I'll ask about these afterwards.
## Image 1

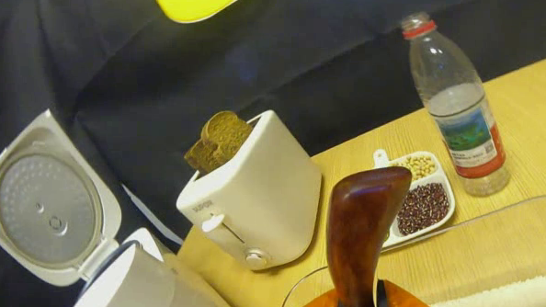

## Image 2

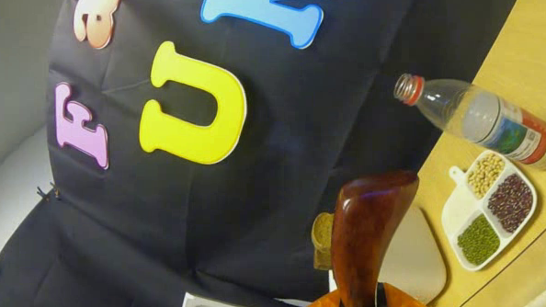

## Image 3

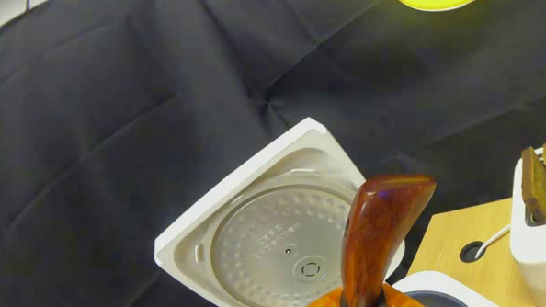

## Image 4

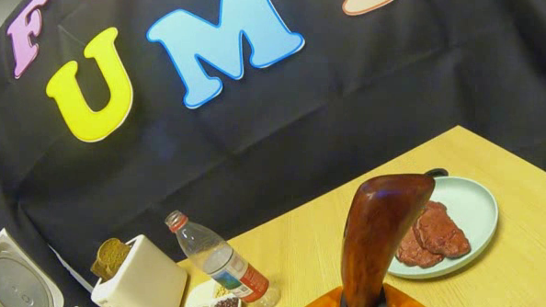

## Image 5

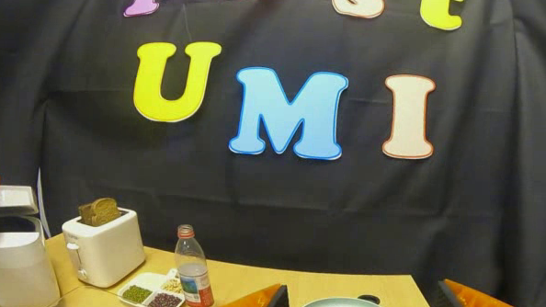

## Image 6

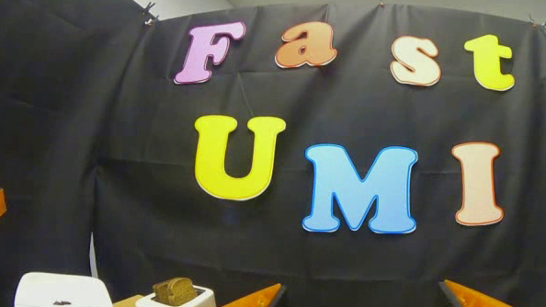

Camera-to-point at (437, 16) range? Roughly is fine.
1034 millimeters

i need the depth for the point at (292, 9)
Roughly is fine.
1213 millimeters

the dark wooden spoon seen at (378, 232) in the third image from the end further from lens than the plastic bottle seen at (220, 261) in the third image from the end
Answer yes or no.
no

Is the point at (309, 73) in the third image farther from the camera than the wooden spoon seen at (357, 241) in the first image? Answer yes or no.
yes

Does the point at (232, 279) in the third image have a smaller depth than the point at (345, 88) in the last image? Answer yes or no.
yes

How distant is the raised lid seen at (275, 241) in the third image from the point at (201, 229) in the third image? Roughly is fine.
80 millimeters

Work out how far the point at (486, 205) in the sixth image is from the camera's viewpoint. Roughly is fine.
762 millimeters

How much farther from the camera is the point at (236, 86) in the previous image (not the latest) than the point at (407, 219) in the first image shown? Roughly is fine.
687 millimeters

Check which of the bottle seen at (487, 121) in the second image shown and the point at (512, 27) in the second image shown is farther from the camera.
the point at (512, 27) in the second image shown

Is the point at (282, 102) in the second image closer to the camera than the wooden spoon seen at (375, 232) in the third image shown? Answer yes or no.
no

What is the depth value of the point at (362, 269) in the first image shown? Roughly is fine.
97 millimeters

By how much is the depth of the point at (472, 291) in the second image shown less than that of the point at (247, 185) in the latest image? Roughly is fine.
723 millimeters

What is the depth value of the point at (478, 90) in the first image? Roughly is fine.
224 millimeters

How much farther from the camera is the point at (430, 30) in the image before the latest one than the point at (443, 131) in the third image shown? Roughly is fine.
268 millimeters

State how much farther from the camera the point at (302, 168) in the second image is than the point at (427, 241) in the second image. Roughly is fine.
425 millimeters

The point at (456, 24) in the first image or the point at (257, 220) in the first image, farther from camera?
the point at (456, 24) in the first image

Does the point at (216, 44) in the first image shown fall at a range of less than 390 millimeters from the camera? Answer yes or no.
no

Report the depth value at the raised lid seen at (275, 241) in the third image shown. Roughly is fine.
299 millimeters

